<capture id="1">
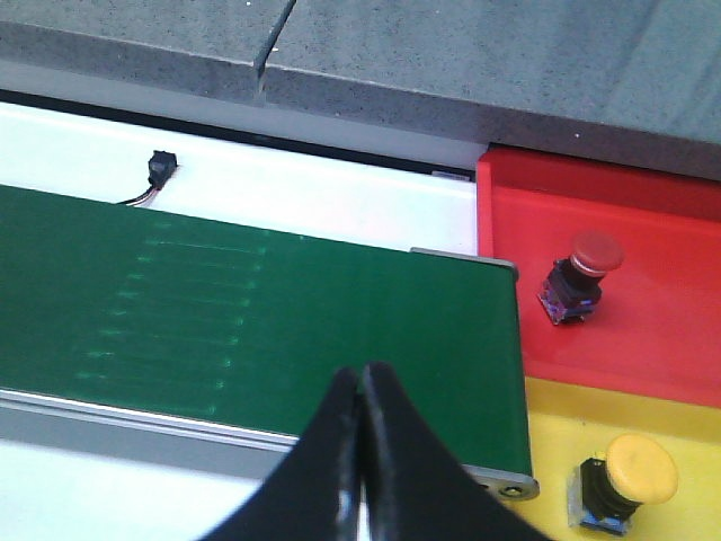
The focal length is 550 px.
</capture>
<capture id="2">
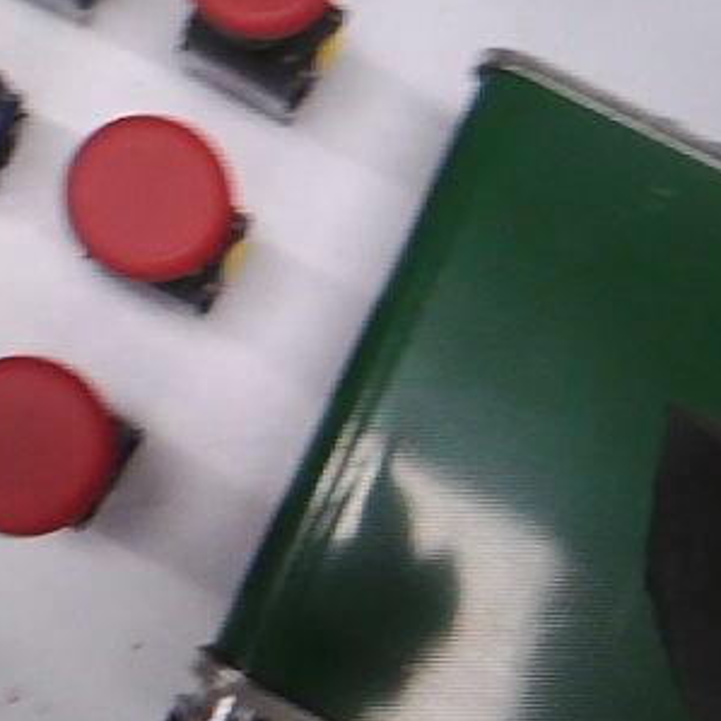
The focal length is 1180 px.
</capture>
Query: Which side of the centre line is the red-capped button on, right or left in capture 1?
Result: right
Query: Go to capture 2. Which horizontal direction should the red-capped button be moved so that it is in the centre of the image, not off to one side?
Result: right
